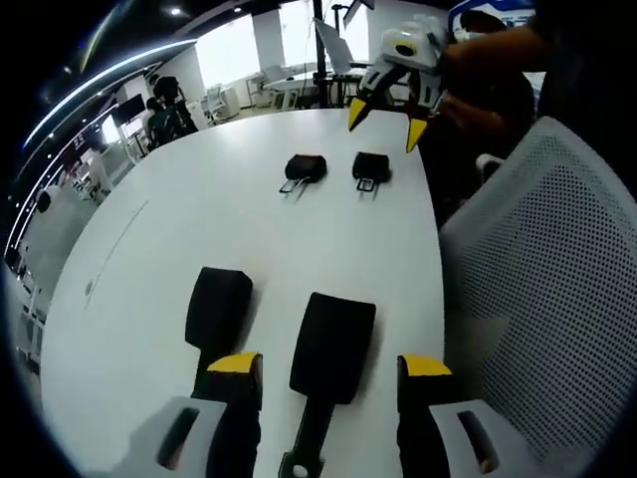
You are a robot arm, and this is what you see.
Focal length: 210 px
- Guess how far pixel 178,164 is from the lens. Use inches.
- ~15.7 inches
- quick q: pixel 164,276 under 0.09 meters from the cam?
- No
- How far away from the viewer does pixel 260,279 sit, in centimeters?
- ~19.9 centimeters
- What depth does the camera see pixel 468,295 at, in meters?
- ~0.162 meters
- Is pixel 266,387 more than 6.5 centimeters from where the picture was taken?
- Yes
